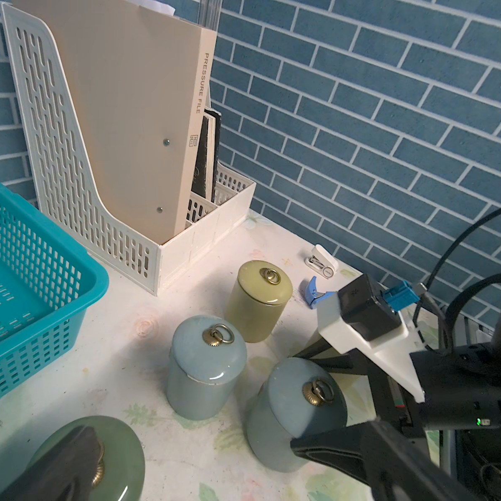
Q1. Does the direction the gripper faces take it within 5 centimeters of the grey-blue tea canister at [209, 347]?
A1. no

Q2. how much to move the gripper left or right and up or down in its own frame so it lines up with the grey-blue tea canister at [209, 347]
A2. Left 2.0 centimeters / down 10.5 centimeters.

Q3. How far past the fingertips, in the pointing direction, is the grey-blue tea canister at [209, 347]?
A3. About 15.5 centimeters.

